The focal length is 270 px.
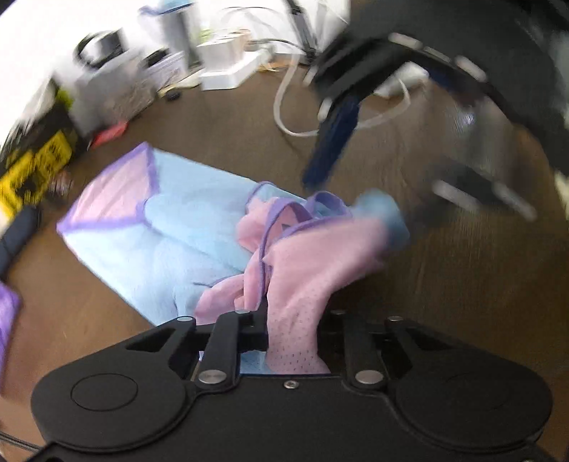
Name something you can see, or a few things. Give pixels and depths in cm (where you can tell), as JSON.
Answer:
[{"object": "brown table", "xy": [464, 303], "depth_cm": 14.3}, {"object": "yellow-and-black box", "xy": [34, 166]}, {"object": "white charger", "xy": [227, 70], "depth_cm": 37.2}, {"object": "dark pouch", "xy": [15, 234]}, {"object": "light blue garment", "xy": [159, 231], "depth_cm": 20.6}]

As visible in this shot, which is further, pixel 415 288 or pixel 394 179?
pixel 394 179

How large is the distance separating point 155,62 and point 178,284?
47.1cm

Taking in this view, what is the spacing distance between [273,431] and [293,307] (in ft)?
0.228

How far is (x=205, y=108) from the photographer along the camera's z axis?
350 mm

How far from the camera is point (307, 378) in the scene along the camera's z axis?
0.197ft

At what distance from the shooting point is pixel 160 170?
0.261 m

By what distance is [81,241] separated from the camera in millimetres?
209

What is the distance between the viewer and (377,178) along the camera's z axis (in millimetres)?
220

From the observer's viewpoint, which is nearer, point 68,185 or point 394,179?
point 394,179

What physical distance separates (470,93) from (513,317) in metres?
0.150

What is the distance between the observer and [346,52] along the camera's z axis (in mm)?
136

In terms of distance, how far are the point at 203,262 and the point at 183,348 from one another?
10.8cm

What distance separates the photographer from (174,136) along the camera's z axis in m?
0.309

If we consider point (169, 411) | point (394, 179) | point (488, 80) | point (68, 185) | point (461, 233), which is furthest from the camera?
point (68, 185)

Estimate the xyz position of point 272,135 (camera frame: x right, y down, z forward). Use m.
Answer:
(-0.013, -0.104, 0.278)

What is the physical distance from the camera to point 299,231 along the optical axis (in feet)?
0.457

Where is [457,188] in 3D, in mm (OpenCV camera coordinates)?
(77, -19, 101)
